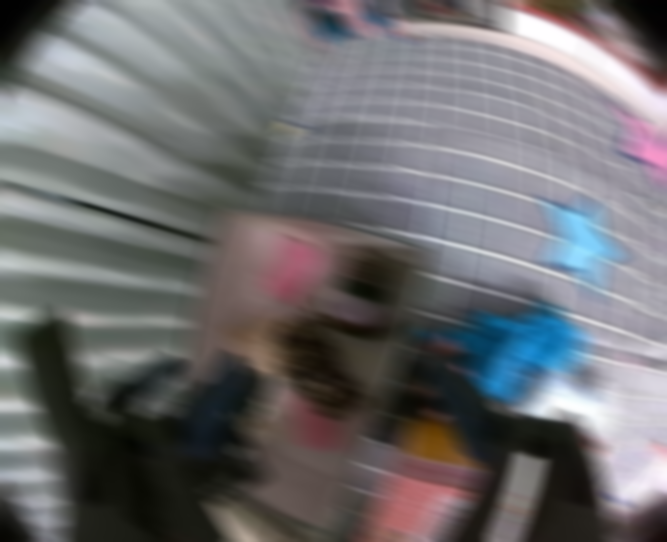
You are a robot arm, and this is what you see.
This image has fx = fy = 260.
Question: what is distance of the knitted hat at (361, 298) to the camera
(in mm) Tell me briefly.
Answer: 221 mm from the camera.

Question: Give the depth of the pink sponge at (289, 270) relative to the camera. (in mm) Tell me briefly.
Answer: Roughly 281 mm from the viewpoint.

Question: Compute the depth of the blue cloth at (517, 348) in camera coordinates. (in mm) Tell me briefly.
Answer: Maybe 158 mm.

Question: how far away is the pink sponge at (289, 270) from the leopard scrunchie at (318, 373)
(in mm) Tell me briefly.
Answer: They're about 118 mm apart.

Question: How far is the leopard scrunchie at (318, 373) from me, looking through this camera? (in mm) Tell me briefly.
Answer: The depth is 222 mm.

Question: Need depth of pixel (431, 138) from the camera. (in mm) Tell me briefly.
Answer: I'd say 255 mm.

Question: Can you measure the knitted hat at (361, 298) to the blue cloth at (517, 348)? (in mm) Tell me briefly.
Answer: Roughly 139 mm.

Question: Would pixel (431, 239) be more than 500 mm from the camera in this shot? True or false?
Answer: False

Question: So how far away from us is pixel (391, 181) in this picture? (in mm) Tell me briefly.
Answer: Maybe 268 mm.

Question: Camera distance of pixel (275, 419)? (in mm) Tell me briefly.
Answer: Approximately 279 mm.

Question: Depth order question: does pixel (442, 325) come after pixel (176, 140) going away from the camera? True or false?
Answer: False

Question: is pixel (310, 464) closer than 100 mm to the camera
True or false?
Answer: False

